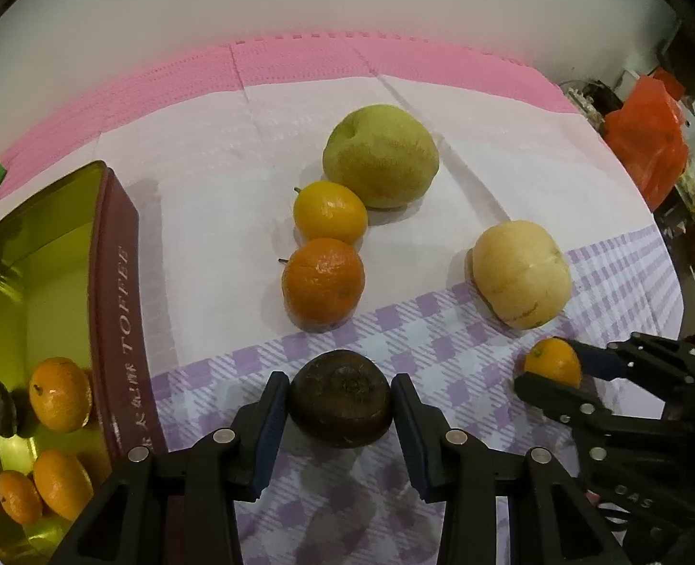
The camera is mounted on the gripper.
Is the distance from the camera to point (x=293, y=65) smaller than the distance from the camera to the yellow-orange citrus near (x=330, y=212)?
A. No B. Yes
A.
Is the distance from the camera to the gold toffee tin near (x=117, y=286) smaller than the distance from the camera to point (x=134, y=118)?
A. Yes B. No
A.
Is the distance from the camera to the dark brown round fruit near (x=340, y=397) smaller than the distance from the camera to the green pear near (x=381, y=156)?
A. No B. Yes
B.
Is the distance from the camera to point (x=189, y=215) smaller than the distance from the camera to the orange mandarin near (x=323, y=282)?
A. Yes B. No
B.
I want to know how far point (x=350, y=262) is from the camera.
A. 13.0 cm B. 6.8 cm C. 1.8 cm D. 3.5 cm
A.
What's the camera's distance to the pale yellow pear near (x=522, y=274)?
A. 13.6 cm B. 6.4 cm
A.
